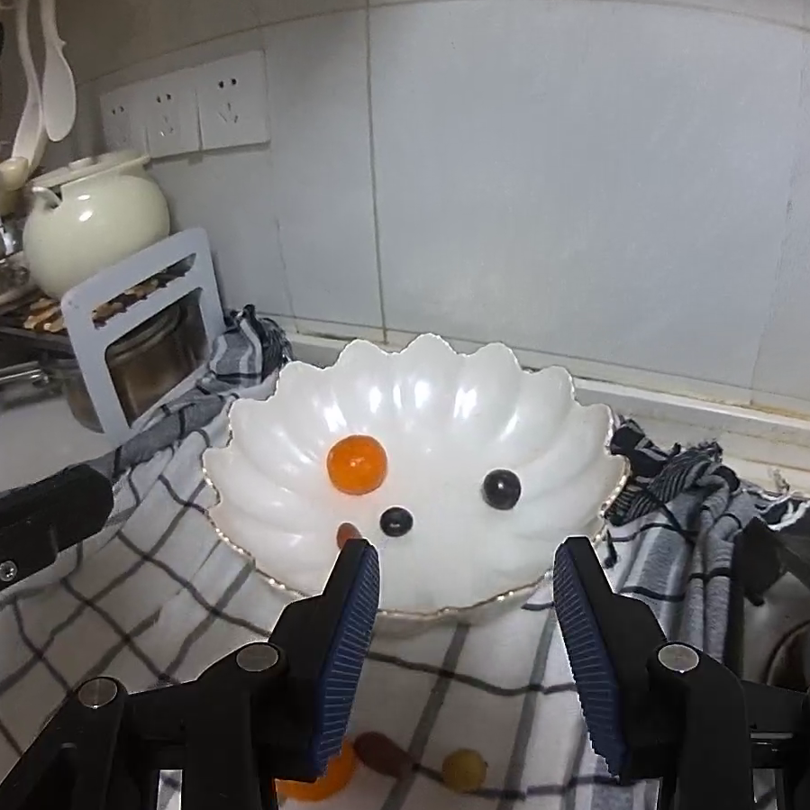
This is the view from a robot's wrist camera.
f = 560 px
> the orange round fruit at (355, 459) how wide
Somewhere near 4.5cm.
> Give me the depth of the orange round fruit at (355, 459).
It's about 39.5cm away.
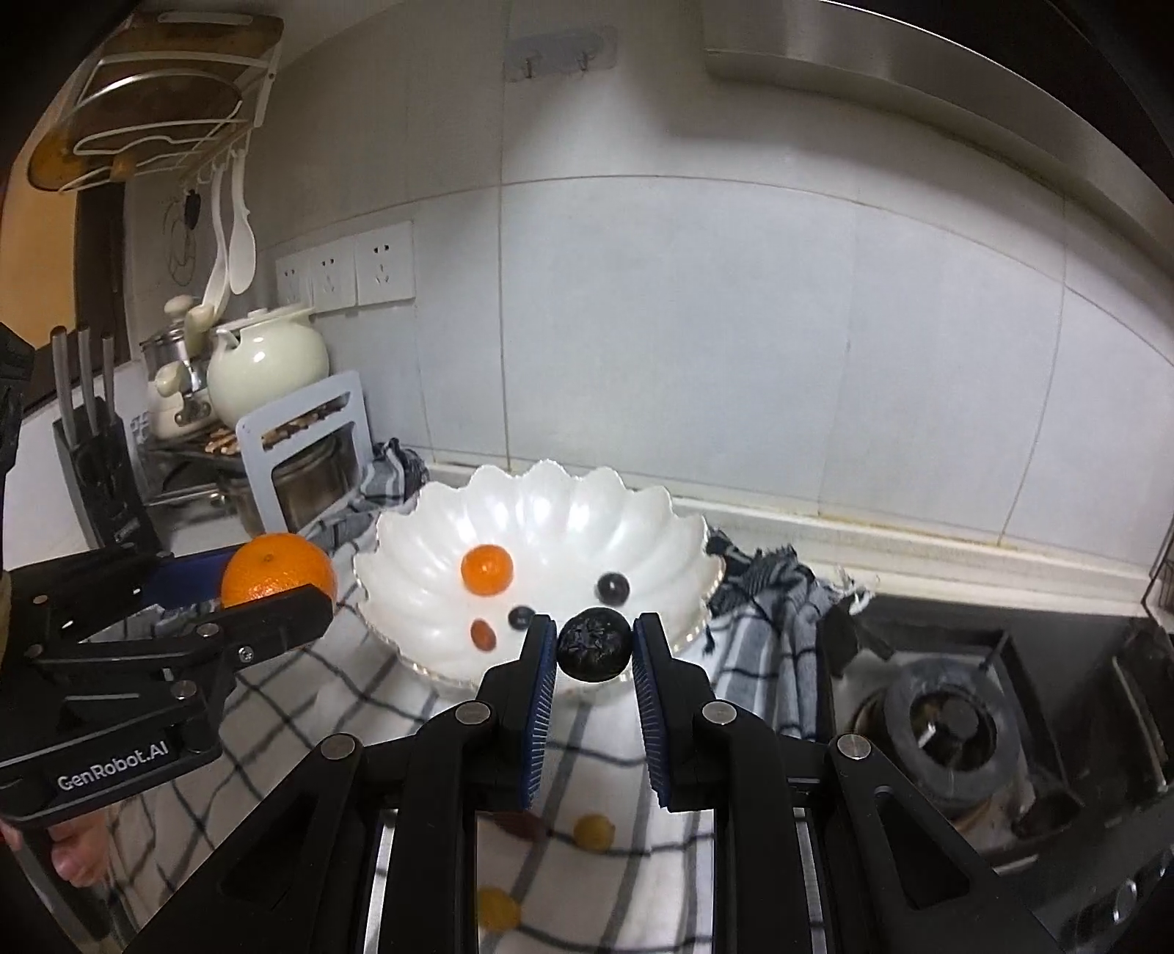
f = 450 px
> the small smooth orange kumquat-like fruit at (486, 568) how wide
Somewhere near 4.4cm.
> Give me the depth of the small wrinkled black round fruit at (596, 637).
It's about 11.8cm away.
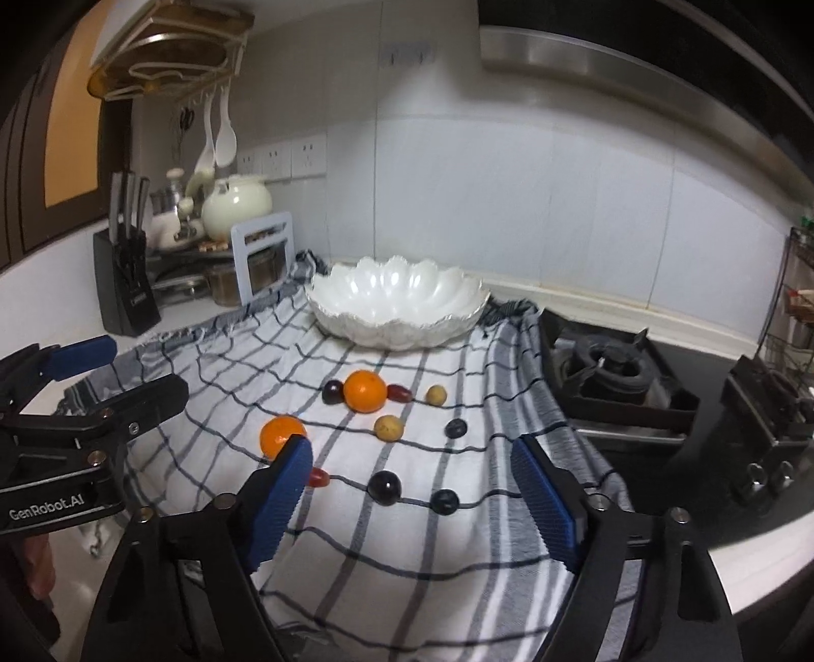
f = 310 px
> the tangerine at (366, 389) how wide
Somewhere near 4.5cm.
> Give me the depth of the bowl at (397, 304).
It's about 55.6cm away.
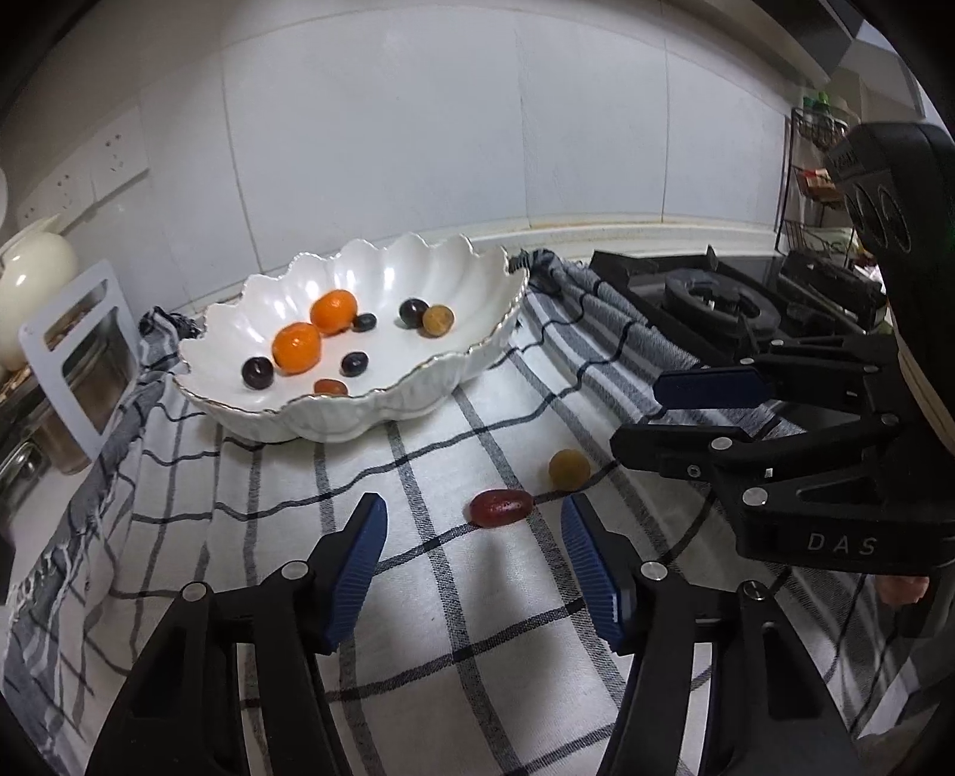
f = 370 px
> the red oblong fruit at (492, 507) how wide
Somewhere near 1.9cm.
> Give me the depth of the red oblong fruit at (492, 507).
It's about 17.7cm away.
